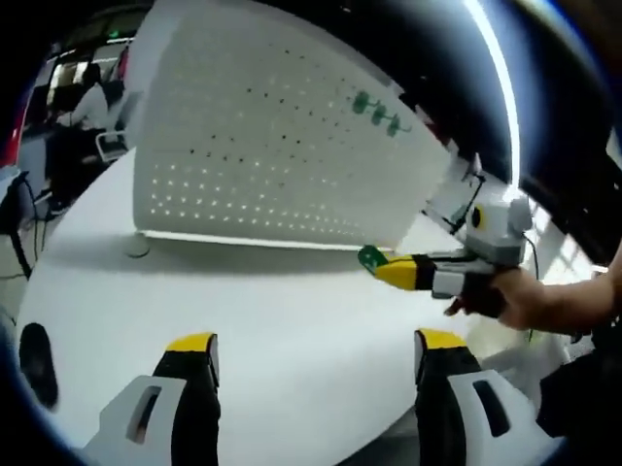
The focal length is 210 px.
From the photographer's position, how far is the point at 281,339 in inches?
9.54

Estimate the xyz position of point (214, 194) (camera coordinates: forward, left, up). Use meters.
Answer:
(0.291, 0.156, 0.068)

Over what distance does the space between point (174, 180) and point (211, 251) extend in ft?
0.442

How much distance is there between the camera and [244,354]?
0.201m

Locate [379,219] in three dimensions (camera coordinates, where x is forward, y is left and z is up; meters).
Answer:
(0.520, -0.169, 0.047)

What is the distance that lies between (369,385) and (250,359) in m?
0.162

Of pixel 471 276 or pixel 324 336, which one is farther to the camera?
pixel 324 336

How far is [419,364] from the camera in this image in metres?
0.079

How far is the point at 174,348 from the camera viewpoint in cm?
7.3

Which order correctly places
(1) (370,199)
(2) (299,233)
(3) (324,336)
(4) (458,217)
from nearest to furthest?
(3) (324,336) → (2) (299,233) → (1) (370,199) → (4) (458,217)

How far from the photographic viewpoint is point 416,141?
40.7 centimetres

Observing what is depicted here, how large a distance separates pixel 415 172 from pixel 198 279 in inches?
20.90

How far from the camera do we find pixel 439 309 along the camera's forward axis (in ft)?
1.507

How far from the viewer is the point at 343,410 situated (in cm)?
18.0

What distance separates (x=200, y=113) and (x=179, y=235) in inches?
8.25

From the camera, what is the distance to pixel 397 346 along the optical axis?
0.991 feet

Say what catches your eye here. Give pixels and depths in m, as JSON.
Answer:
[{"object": "hook", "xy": [370, 258], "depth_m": 0.213}, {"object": "white pegboard mounting plate", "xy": [262, 136], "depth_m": 0.272}, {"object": "round white table", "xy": [282, 320], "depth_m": 0.268}]

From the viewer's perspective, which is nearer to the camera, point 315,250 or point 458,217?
point 315,250
